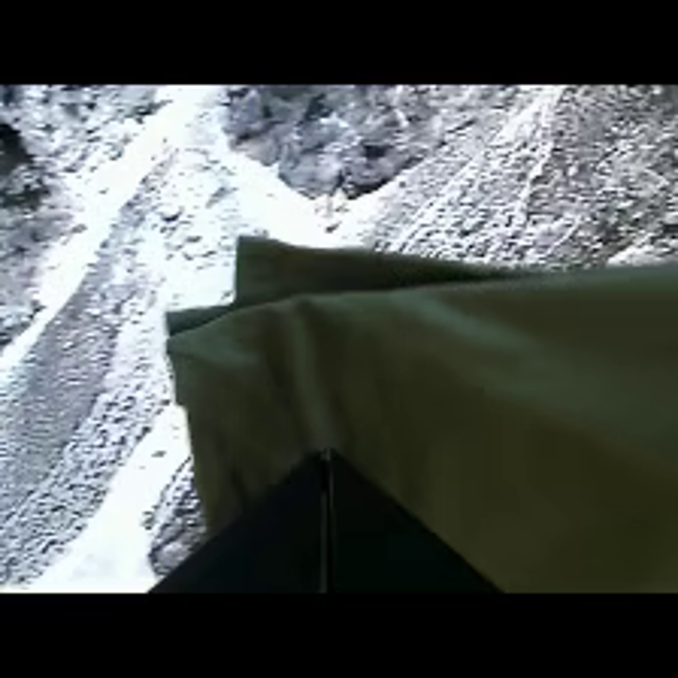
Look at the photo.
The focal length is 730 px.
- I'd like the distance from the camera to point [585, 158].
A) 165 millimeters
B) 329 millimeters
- B
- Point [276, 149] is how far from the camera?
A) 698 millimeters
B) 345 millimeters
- B
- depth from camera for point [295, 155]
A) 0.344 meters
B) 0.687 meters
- A
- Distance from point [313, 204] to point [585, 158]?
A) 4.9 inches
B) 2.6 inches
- A
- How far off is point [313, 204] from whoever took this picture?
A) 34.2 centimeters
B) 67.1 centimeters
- A
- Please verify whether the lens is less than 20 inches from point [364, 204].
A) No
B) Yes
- B
